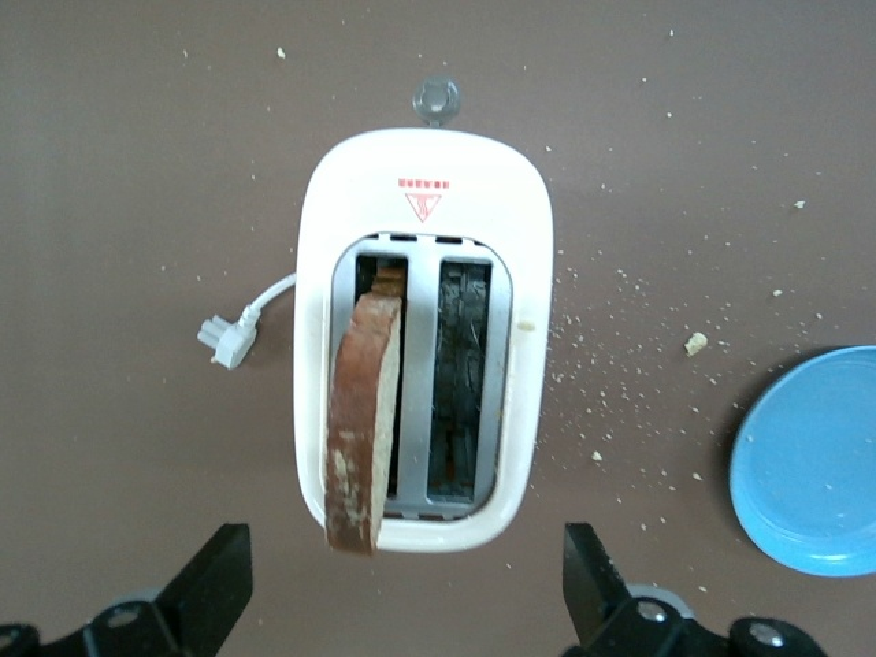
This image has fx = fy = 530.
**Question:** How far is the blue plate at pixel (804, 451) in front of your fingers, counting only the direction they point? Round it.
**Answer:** Approximately 27 centimeters.

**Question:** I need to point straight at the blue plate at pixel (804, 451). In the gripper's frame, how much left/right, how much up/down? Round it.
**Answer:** Go 31 centimeters to the right and 6 centimeters down.

